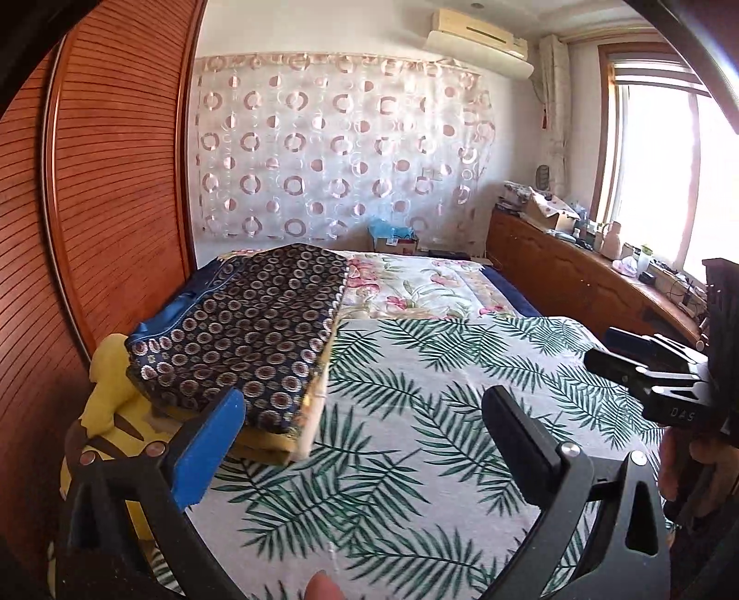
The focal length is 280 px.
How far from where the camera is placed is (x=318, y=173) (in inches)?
67.21

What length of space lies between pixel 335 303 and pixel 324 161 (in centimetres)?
168.4

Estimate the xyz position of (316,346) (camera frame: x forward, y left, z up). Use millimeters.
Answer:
(246, 41, -31)

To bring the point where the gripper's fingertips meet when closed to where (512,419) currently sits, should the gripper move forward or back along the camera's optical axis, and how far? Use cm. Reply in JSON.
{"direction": "back", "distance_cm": 5.0}

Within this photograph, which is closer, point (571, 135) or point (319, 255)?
point (319, 255)

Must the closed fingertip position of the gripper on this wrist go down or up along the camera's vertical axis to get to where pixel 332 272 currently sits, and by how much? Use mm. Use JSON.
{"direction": "up", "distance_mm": 82}

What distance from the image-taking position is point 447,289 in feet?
3.699

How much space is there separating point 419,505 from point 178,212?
114.8 centimetres

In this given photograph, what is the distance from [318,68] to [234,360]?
6.304 ft

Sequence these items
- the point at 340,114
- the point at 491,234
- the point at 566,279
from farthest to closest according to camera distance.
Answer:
the point at 491,234, the point at 340,114, the point at 566,279

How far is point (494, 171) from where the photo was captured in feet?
5.889

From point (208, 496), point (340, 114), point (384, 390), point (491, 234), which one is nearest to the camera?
point (208, 496)

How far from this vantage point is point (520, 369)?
32.5cm

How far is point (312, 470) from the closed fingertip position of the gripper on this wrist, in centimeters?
12.2

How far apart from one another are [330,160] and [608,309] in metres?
1.828

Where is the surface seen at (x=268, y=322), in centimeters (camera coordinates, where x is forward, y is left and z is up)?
(26.0, 9.0, -1.2)

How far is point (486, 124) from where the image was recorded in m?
1.593

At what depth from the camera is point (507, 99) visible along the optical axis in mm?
1477

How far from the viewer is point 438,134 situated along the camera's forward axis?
1.634m

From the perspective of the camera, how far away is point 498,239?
194.2 cm

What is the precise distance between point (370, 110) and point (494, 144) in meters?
0.939

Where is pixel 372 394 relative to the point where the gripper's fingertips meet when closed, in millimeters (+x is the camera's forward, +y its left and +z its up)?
(155, -9, -51)

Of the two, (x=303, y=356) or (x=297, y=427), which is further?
(x=303, y=356)

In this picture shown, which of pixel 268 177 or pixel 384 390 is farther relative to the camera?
pixel 268 177

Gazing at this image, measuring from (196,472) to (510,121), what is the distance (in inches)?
94.22

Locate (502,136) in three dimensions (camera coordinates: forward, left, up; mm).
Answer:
(1646, -1029, 1287)

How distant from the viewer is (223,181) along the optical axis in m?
1.609
